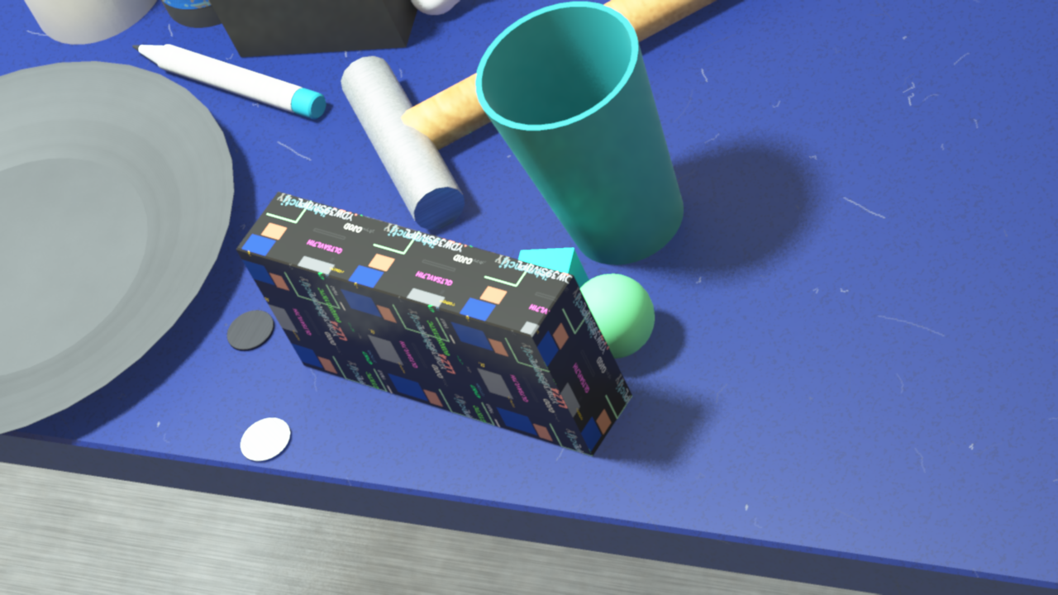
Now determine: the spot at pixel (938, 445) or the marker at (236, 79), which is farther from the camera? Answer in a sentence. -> The marker at (236, 79) is the farther one.
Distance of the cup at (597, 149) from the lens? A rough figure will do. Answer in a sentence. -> It's roughly 1.8m from the lens.
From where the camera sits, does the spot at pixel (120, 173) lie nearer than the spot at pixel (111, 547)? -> yes
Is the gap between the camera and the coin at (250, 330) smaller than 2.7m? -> yes
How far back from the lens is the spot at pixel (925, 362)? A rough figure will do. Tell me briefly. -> Roughly 1.8m from the viewpoint.
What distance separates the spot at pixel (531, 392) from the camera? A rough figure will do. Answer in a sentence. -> It's about 1.8m away.
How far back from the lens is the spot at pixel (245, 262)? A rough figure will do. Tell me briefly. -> 1.8m or so.
